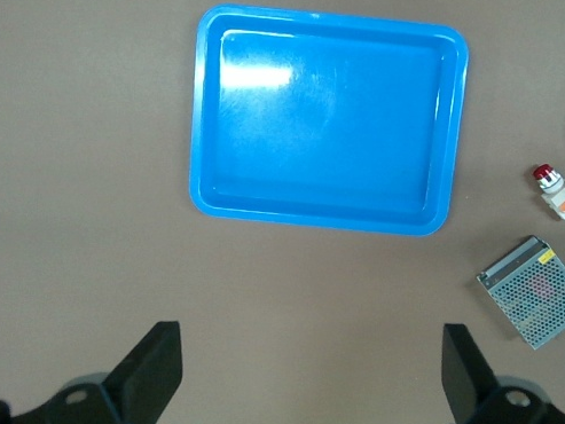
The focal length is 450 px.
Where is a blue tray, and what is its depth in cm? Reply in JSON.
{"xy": [327, 115], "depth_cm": 58.3}
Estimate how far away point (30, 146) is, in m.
0.586
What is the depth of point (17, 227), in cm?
60.2
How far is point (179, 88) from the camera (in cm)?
57.7
